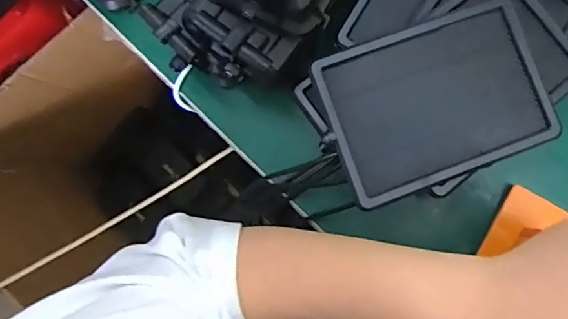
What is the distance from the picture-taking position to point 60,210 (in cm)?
129.3

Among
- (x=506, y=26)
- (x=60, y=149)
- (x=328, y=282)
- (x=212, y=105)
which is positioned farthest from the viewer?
(x=60, y=149)

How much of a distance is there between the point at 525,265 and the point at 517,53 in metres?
0.18

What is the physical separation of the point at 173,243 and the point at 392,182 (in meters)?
0.16

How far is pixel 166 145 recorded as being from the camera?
1.21 m

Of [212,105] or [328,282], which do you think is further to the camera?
[212,105]

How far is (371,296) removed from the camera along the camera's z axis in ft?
0.92

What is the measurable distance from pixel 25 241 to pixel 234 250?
1.08 m

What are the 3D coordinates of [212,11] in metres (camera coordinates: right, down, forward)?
(-0.053, -0.115, 0.384)

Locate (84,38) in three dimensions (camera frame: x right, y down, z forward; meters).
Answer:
(-0.325, -0.208, 0.885)

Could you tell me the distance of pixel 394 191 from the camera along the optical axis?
344mm

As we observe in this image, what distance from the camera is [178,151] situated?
1.21 meters

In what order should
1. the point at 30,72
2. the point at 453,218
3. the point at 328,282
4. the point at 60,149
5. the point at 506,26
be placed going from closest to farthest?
the point at 328,282 → the point at 506,26 → the point at 453,218 → the point at 30,72 → the point at 60,149

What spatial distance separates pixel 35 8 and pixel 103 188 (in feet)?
1.84

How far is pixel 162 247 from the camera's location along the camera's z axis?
0.36m

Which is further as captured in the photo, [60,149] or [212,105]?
[60,149]

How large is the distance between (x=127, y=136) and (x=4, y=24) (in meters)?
0.44

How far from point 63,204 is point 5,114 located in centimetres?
41.6

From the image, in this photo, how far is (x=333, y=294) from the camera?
0.29m

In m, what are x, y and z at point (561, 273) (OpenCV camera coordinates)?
(0.125, 0.052, 0.205)

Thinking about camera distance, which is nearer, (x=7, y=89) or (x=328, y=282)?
(x=328, y=282)

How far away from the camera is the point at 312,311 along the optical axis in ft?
0.97

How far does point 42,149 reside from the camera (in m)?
1.09
